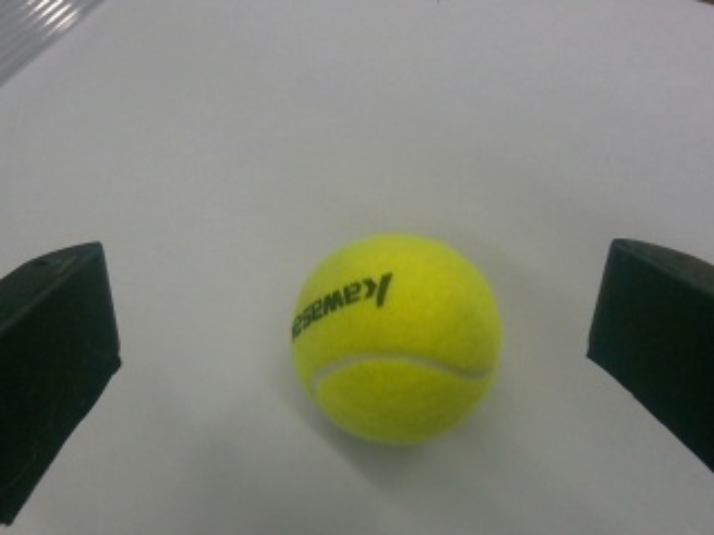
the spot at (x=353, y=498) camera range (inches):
6.7
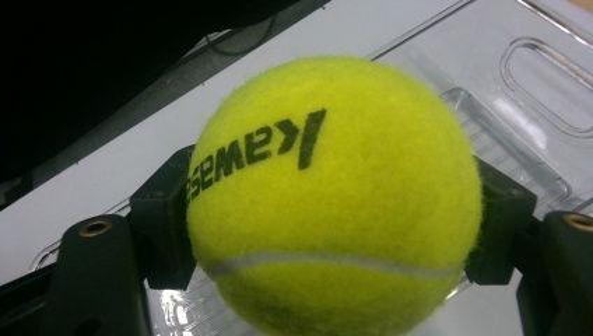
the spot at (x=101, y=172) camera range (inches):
9.9
